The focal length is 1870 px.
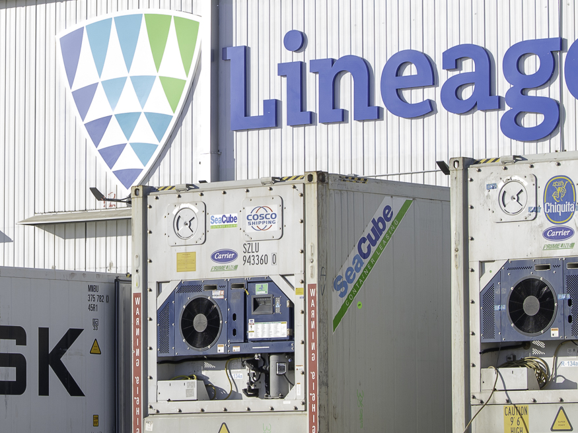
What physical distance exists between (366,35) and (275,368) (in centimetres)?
1119

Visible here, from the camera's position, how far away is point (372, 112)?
2928cm

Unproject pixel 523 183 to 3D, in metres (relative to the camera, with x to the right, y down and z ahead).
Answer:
(2.22, -0.31, 18.09)

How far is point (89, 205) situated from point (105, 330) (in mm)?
4589

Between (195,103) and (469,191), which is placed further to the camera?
(195,103)

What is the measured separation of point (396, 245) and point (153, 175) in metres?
11.7

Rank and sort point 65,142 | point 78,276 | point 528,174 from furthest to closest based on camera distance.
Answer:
point 65,142 → point 78,276 → point 528,174

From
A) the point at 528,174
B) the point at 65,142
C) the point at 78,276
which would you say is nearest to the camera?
the point at 528,174

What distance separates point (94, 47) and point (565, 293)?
1550 cm

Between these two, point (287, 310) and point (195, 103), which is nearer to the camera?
point (287, 310)

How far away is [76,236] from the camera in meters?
31.8

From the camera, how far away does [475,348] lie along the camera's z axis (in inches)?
715

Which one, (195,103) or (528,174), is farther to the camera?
(195,103)

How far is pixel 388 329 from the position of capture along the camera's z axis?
1972 cm

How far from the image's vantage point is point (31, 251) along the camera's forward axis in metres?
32.2

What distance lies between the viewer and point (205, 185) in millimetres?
19903

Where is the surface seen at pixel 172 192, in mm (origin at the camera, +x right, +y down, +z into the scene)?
(-1255, -260, 20149)

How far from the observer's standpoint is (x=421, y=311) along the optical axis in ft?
66.0

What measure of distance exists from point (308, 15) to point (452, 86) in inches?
110

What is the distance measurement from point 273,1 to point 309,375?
12.5 metres

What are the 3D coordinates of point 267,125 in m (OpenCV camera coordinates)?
(-0.35, -1.45, 30.14)

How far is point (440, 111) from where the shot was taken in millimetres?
28760

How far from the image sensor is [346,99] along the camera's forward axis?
96.9ft
